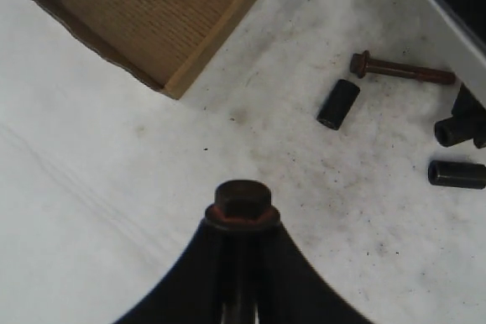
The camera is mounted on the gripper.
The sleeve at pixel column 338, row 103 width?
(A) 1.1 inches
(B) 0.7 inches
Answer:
(B) 0.7 inches
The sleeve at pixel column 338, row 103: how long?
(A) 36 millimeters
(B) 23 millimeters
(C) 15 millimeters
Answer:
(A) 36 millimeters
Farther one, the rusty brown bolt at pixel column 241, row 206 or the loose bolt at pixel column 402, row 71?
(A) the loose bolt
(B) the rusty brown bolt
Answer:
(A) the loose bolt
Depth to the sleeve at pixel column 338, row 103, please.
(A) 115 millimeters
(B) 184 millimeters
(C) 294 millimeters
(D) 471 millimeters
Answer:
(C) 294 millimeters
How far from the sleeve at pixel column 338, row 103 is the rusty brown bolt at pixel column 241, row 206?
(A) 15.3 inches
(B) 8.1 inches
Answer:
(B) 8.1 inches
